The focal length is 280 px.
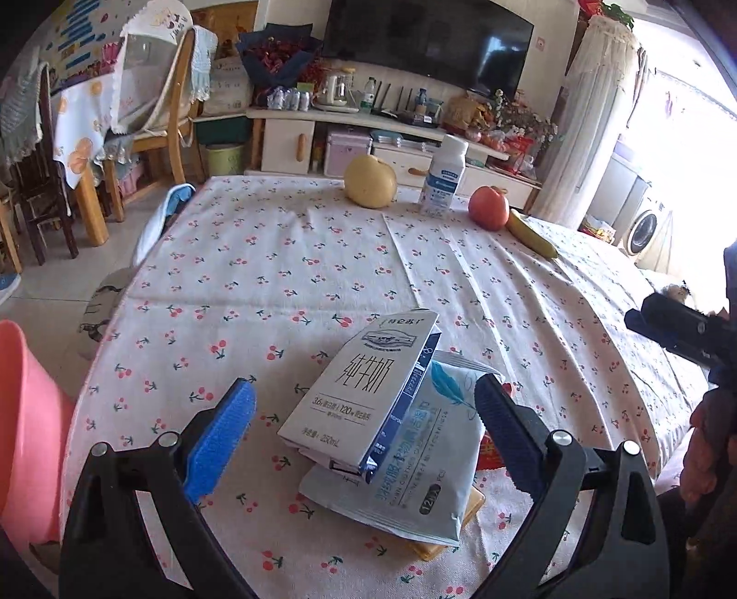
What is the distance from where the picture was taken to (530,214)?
165.5 centimetres

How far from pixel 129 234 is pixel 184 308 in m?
1.229

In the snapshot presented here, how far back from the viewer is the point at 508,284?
341 millimetres

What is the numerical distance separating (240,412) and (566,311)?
409 mm

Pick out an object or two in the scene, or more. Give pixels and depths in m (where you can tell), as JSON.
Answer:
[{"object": "milk carton", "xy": [363, 396], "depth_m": 0.150}, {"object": "table", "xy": [322, 257], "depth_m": 0.306}, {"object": "pink basin", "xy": [27, 428]}, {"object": "white-and-blue pouch", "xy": [414, 479], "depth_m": 0.132}]

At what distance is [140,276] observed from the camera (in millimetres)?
231

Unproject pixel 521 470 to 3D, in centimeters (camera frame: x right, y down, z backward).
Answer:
(4.7, 5.1, -6.4)

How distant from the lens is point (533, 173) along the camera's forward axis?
4.832 ft

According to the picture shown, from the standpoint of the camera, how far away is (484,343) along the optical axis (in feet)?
0.840

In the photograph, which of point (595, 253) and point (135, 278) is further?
point (595, 253)

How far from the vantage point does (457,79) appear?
1.220m

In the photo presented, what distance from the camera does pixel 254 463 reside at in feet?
0.480

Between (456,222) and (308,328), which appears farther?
(456,222)

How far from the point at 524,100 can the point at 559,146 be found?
1.282ft

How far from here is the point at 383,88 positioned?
4.211 feet

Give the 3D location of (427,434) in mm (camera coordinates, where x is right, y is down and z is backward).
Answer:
(38, 79, -152)

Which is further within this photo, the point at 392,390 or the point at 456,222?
the point at 456,222

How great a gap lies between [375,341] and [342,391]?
0.047m
